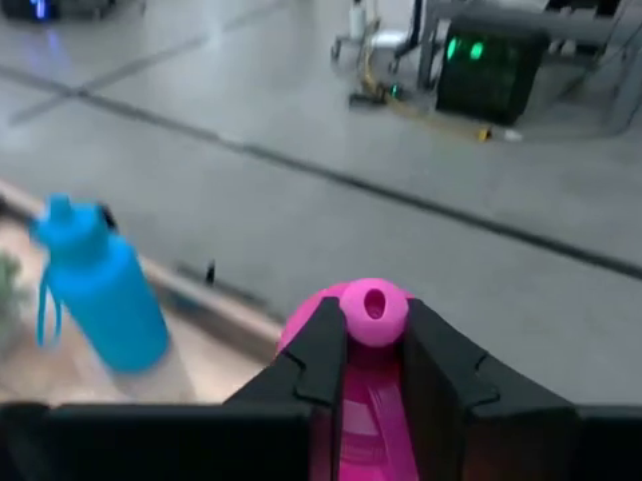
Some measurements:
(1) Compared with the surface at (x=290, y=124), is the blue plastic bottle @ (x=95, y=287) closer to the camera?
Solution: Yes.
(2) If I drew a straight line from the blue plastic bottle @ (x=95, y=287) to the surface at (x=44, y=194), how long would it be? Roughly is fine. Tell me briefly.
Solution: I get 7 ft.
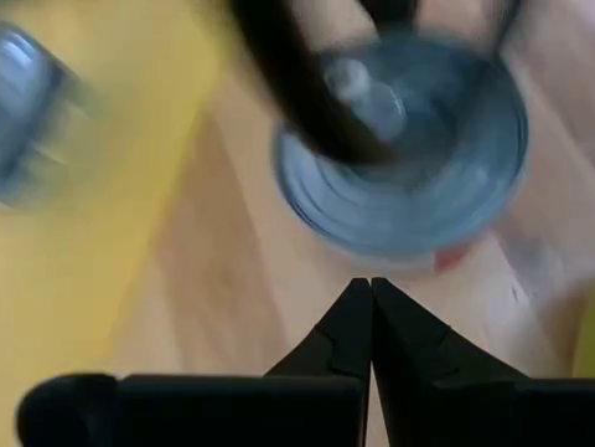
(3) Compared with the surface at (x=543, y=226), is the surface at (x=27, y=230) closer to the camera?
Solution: No.
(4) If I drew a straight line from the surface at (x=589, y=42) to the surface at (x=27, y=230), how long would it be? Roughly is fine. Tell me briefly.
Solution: I get 1 ft.
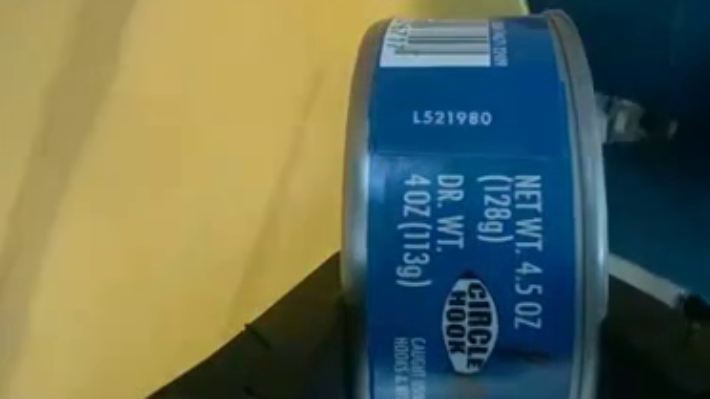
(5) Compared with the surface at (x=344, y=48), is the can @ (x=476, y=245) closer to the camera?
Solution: Yes.
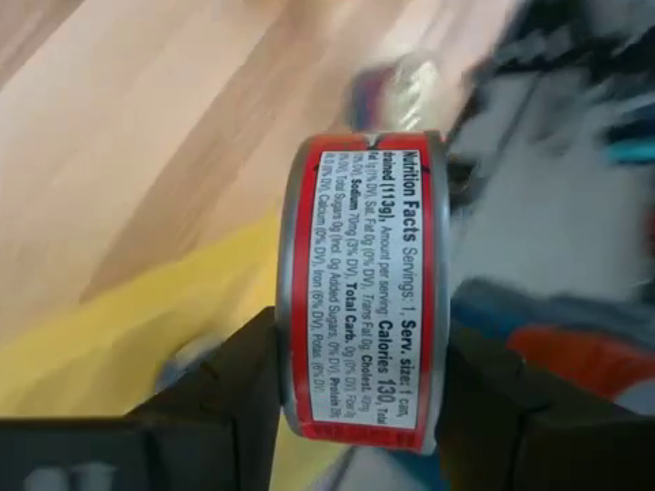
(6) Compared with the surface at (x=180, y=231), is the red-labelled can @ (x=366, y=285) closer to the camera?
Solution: Yes.
